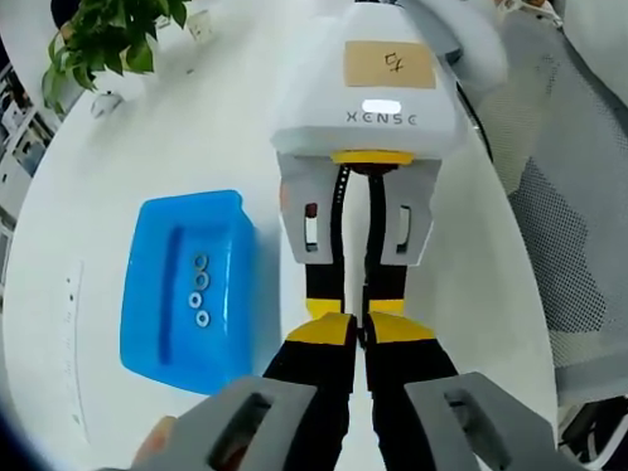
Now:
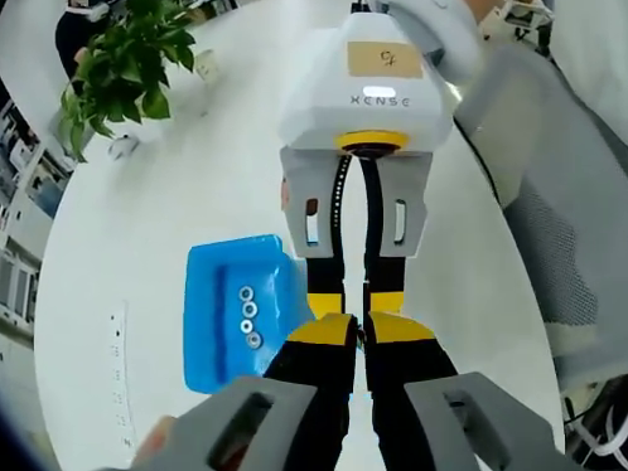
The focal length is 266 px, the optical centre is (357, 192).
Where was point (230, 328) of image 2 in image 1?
[178, 301]
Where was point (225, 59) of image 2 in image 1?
[219, 21]
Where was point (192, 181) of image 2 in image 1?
[164, 137]
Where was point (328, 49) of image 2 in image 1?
moved
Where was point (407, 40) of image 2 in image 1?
moved
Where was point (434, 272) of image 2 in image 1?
[425, 255]
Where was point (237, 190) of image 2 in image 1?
[208, 147]
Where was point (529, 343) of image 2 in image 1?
[531, 350]
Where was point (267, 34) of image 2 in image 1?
[268, 3]
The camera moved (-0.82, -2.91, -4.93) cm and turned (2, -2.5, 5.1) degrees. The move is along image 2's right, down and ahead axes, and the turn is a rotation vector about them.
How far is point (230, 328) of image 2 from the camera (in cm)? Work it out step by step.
In image 1: (178, 301)
Lens distortion: too large to triangulate
Estimated depth ≈ 25.3 cm
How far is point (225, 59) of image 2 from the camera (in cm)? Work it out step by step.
In image 1: (219, 21)
Lens distortion: too large to triangulate
Estimated depth ≈ 67.4 cm
